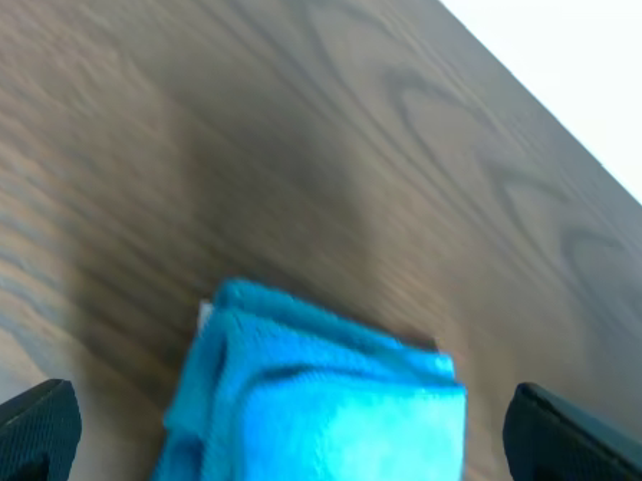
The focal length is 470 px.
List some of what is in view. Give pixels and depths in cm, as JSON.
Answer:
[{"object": "cloth", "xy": [321, 404], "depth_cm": 19.3}]

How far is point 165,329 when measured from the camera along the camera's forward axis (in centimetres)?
20.7

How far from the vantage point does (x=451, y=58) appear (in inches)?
14.06

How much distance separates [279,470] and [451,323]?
165 mm

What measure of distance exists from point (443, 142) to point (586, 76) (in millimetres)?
161

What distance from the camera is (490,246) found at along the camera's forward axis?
1.124 feet

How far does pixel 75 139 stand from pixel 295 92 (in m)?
0.12

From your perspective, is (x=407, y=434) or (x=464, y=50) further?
(x=464, y=50)

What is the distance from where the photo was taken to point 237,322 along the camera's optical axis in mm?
178

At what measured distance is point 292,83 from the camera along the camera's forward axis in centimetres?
27.0

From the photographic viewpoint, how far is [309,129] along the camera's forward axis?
0.27m

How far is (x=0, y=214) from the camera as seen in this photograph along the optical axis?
0.582 feet

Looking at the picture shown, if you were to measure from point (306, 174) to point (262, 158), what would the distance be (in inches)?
1.11

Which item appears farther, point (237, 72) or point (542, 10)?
point (542, 10)

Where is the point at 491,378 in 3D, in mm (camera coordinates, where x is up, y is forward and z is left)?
(-92, 320, -114)

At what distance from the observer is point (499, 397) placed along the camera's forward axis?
0.32 m

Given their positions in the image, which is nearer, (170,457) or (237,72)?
(170,457)

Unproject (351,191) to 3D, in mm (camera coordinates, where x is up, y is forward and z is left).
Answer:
(29, 280, -17)
